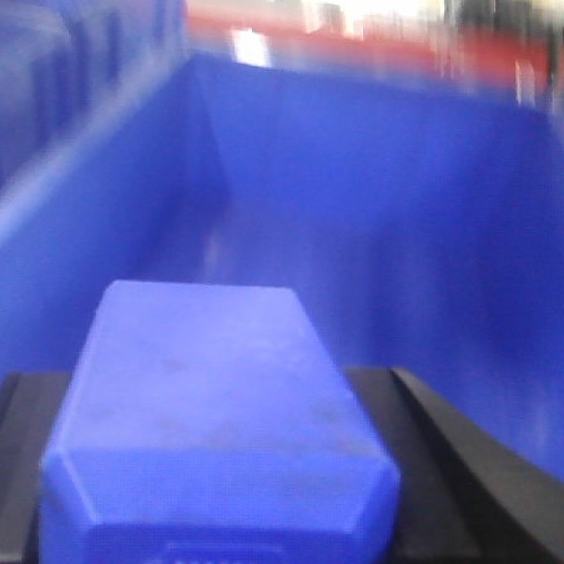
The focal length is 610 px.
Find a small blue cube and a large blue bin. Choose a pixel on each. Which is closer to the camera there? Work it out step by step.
Small blue cube: at (213, 442), depth ≈ 7.0 cm
Large blue bin: at (427, 217), depth ≈ 62.5 cm
Compare the depths: 7.0 < 62.5
Closer to the camera: small blue cube
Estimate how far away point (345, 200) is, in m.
0.637
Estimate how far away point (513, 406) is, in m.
0.448
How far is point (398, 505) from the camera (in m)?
0.076
